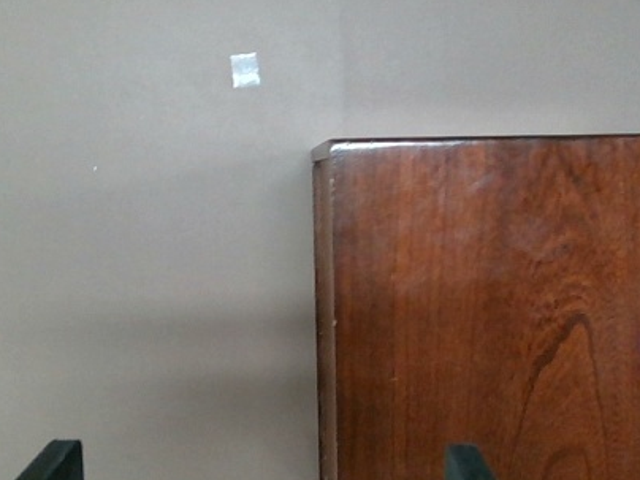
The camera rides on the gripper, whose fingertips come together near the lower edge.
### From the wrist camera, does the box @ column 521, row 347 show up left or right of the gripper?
Right

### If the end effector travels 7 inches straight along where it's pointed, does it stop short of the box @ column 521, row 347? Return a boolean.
True

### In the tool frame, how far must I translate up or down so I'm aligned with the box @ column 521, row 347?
Down by 1.4 inches

